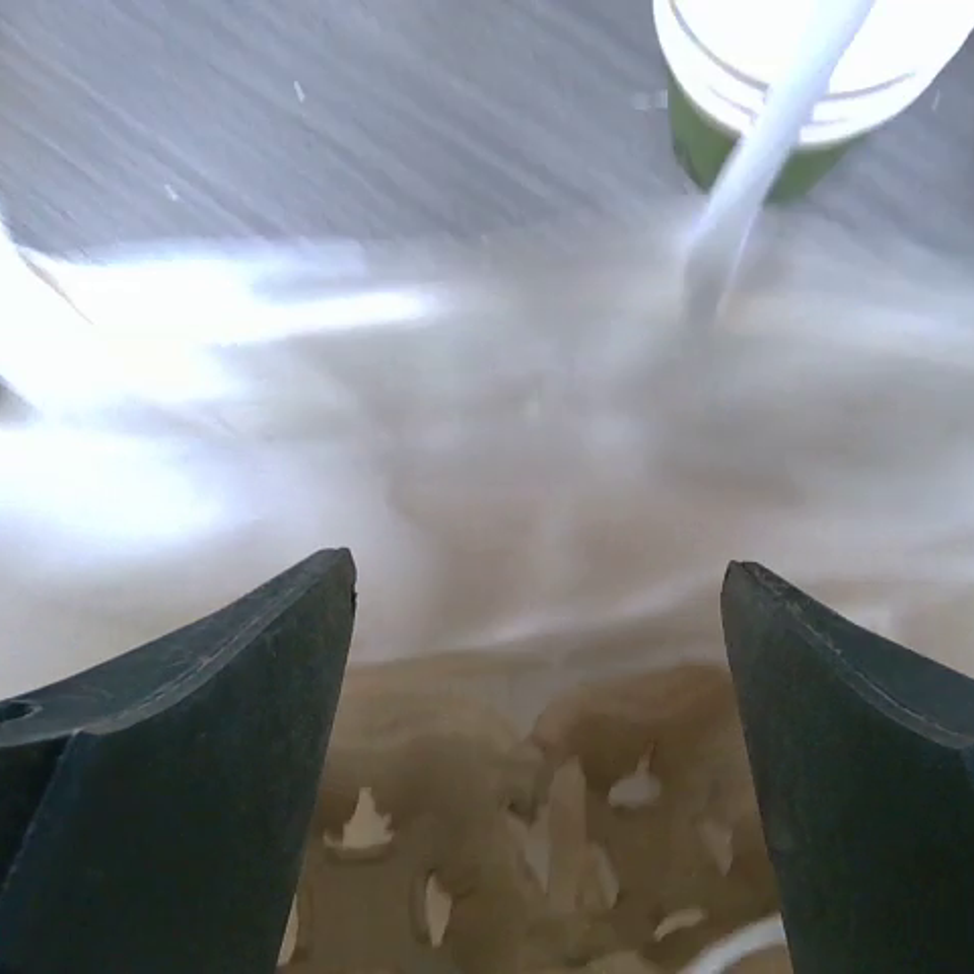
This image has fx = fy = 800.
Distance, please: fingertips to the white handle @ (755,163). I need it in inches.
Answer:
7.0 inches
